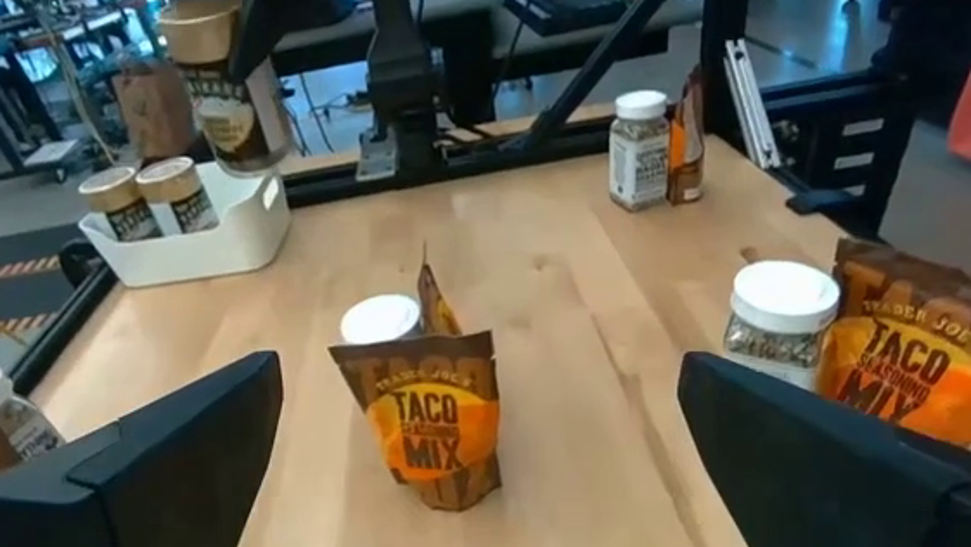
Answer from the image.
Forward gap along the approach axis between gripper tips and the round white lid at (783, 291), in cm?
The round white lid at (783, 291): 15.4 centimeters.
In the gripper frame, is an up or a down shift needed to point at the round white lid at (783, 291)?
You'd move down.
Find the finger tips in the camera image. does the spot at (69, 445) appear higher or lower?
In the camera image, the spot at (69, 445) appears lower than the finger tips.
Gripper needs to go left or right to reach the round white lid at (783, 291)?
Right!
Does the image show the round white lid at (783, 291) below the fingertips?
No.
